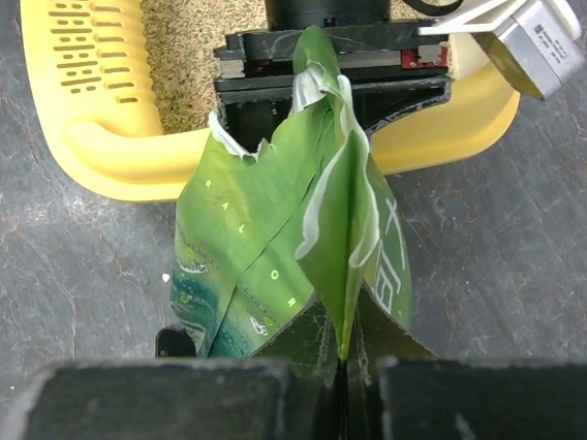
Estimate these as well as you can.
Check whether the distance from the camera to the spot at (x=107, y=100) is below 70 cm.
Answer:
Yes
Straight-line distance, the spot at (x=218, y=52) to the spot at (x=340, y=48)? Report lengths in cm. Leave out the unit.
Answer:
4.9
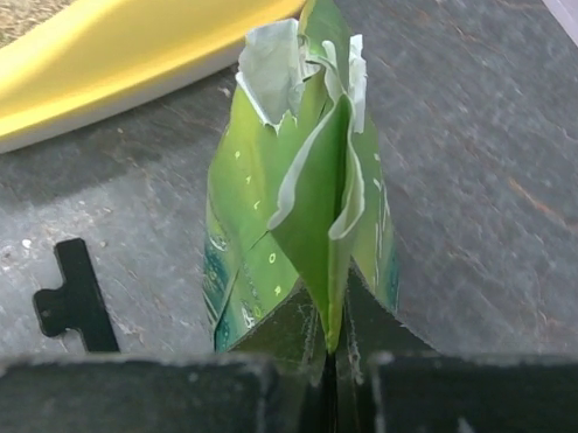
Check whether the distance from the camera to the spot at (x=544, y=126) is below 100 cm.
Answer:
Yes
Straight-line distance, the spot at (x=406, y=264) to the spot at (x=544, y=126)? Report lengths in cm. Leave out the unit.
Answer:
20.7
